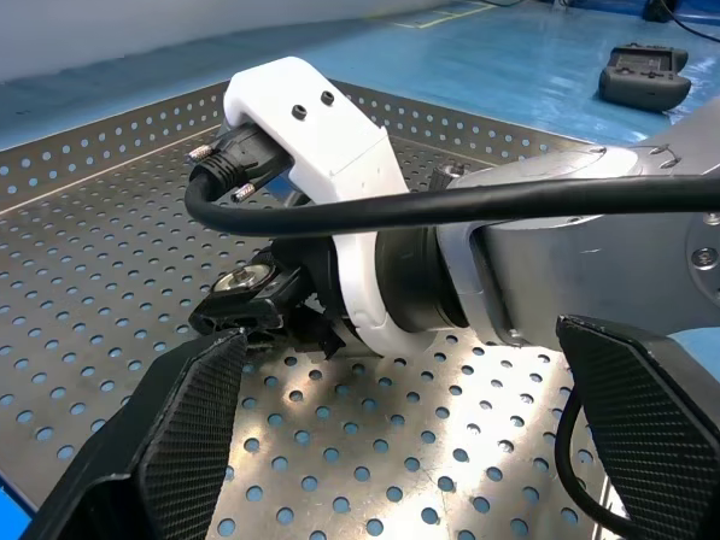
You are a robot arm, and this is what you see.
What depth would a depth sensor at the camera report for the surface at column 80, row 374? 22.0cm
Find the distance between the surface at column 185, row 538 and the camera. 6.9cm
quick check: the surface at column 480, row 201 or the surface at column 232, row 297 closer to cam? the surface at column 480, row 201
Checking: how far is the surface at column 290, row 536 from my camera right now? 17.2cm
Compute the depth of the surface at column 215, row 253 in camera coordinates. 29.6cm
